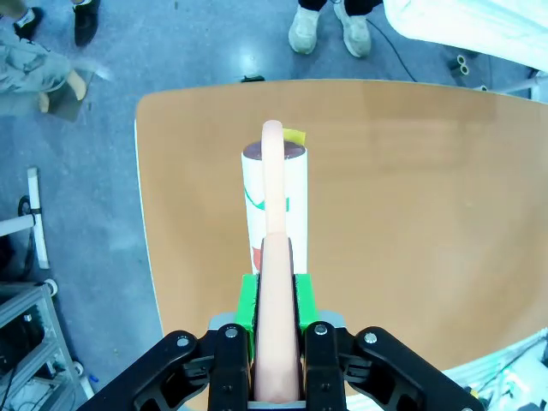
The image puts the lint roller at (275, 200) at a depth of 14.5 cm.
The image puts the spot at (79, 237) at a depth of 124.5 cm.
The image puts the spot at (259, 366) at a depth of 9.5 cm.
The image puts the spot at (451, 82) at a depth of 125.5 cm.
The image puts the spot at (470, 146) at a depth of 49.2 cm.
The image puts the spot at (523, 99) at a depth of 48.9 cm.
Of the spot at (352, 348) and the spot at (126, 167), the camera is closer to the spot at (352, 348).
